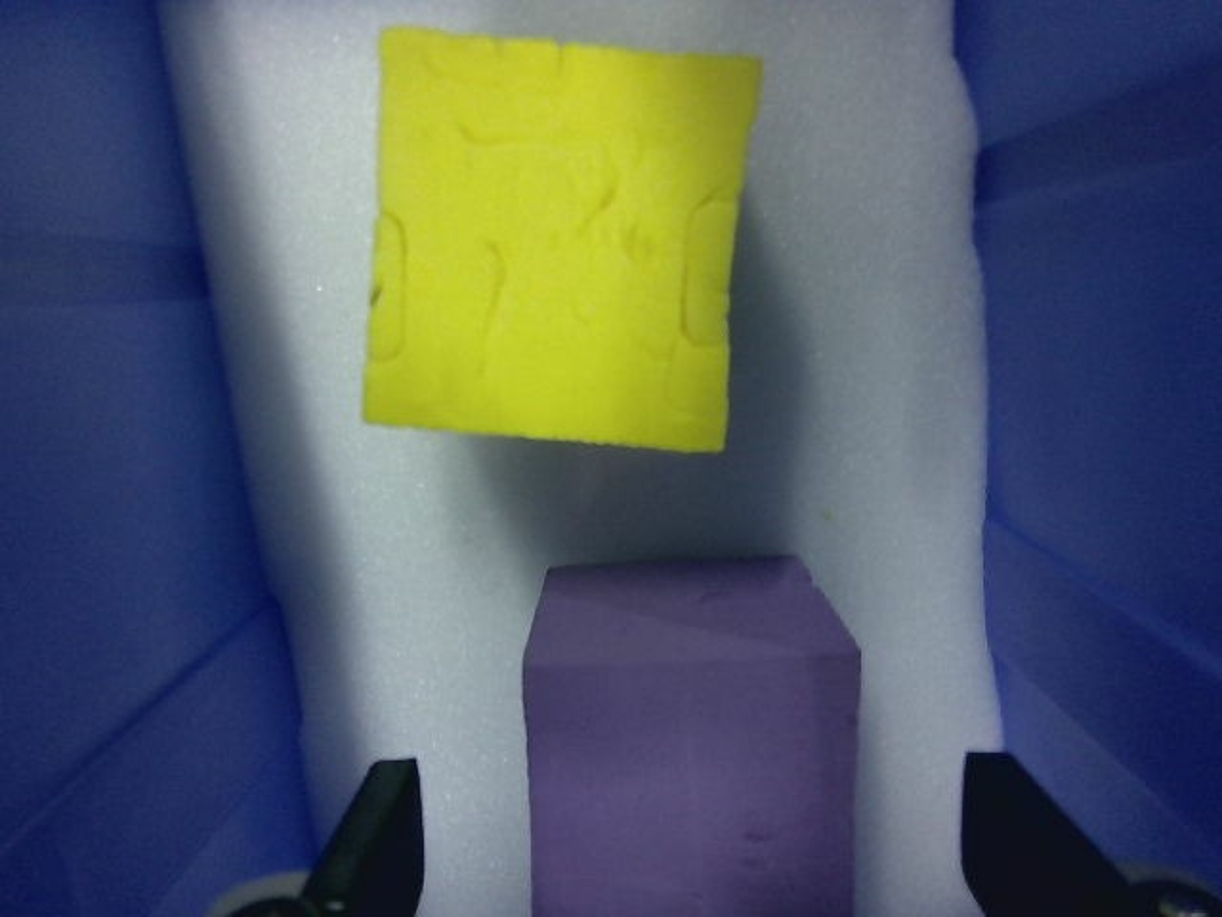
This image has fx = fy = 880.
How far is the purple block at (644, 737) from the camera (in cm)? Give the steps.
Actual size ≈ 5.5 cm
Edges: (527, 737), (858, 737)
Size in the image = 858 − 527 = 331 px
Depth = focal length × actual size ÷ size in the image = 880 × 5.5 ÷ 331 = 14.6 cm
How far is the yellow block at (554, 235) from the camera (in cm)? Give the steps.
Actual size ≈ 5.9 cm
Edges: (538, 438), (571, 42)
Size in the image = √((571 − 538)² + (438 − 42)²) = 397 px
Depth = focal length × actual size ÷ size in the image = 880 × 5.9 ÷ 397 = 13.1 cm
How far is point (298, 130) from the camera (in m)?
0.188
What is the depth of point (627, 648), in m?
0.153
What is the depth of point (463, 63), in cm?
13.0
